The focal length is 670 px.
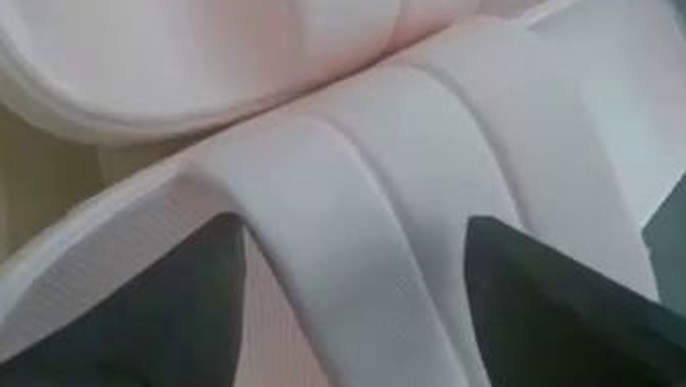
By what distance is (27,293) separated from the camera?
0.10 meters

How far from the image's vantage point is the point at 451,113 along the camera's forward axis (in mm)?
130

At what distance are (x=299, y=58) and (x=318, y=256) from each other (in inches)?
1.72

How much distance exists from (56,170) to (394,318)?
0.11 metres

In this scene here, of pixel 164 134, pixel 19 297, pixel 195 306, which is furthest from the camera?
pixel 164 134

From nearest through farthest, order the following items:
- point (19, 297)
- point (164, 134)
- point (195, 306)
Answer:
point (195, 306), point (19, 297), point (164, 134)

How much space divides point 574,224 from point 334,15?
64 mm

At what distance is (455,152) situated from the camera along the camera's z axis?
12.9 centimetres

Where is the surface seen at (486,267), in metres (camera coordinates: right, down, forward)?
(0.021, 0.011, 0.100)

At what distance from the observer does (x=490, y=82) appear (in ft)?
0.45

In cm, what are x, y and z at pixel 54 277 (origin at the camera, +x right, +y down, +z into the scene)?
(-4.7, 1.4, 10.7)

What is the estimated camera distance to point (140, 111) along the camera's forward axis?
12.7 cm

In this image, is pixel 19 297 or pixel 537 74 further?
pixel 537 74

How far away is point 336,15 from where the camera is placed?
134mm

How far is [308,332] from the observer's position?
0.379 feet

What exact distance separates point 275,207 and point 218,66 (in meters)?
0.04

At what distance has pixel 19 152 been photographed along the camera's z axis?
0.18m

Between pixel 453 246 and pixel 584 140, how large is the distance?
3.9 centimetres

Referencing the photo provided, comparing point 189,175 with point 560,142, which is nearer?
point 189,175

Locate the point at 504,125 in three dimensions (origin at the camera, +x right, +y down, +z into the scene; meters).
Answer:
(0.032, -0.013, 0.134)

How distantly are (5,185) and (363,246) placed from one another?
111mm

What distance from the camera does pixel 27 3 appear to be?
0.12 m
